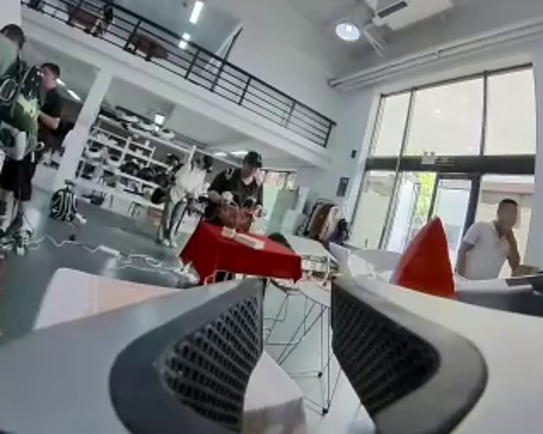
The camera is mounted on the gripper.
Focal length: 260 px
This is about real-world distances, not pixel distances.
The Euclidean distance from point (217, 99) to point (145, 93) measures 1.41 metres.
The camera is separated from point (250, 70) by 4.93 metres.
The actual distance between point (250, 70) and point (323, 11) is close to 2.25 metres.
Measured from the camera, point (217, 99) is 4.37 metres away.
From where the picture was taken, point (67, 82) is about 4.83 metres away.
